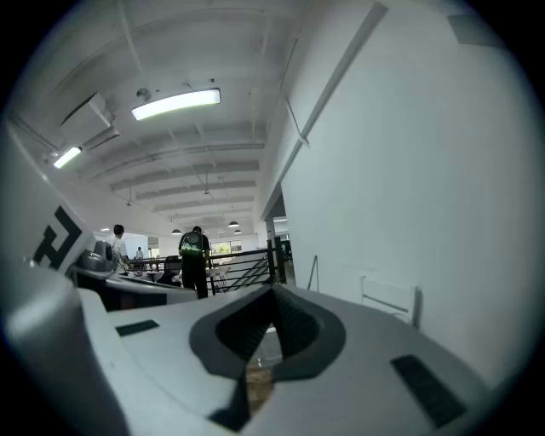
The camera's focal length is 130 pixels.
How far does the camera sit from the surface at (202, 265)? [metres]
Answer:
approximately 1.799 metres
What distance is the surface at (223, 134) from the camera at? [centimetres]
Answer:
approximately 224.4 centimetres
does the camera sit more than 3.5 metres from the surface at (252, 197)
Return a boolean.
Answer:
true
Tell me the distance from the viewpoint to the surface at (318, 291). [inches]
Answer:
approximately 45.6 inches
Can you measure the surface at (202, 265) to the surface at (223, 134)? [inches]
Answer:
approximately 98.1 inches
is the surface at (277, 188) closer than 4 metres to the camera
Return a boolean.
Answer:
true
